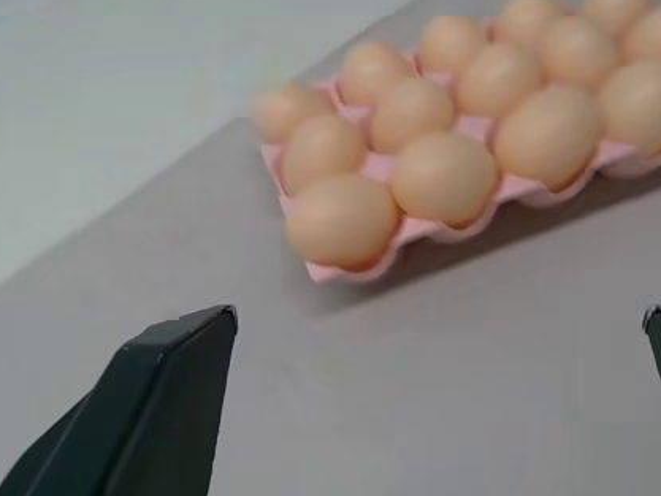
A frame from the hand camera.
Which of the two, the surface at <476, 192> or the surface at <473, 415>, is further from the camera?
the surface at <476, 192>
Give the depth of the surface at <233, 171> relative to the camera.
0.355 meters
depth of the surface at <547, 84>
0.294 meters
